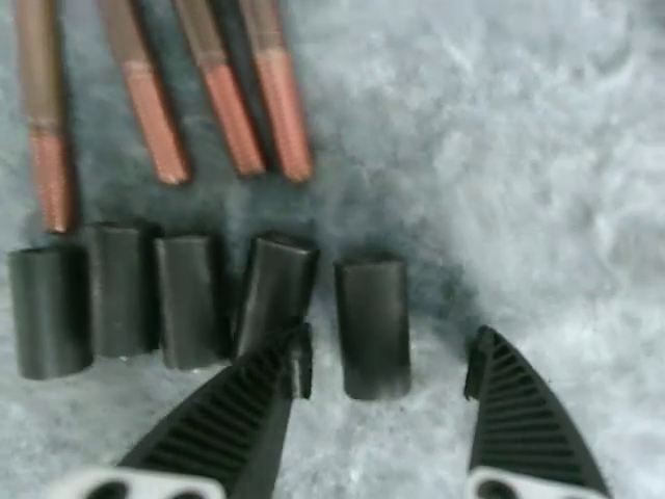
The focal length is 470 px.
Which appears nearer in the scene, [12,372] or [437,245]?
[437,245]

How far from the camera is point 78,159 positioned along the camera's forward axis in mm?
133

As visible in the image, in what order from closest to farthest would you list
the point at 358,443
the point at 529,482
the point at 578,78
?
1. the point at 529,482
2. the point at 578,78
3. the point at 358,443

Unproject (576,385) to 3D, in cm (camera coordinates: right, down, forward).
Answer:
(6.0, 3.5, 12.3)

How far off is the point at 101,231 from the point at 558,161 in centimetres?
11.7

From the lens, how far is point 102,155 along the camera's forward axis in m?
0.13

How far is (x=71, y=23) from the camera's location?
0.418 ft

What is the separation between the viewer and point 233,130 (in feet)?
0.39

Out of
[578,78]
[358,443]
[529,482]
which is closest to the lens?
[529,482]

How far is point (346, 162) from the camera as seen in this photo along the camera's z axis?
0.12 m

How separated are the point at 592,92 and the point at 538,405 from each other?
0.07 m

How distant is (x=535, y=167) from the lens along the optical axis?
0.383ft

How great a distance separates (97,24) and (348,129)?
74mm

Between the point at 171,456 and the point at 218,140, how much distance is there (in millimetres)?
81

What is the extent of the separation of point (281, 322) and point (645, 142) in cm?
9.9

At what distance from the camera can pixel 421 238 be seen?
123 mm

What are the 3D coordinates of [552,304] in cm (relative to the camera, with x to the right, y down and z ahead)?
(5.3, 1.4, 12.1)

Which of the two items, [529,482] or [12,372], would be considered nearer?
[529,482]

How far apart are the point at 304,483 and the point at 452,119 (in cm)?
11.0

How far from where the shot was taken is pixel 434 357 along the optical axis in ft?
0.42

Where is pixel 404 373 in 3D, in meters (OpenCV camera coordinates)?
(0.016, 0.032, 0.120)

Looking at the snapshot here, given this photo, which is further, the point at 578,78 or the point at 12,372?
the point at 12,372

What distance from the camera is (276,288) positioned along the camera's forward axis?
0.388ft
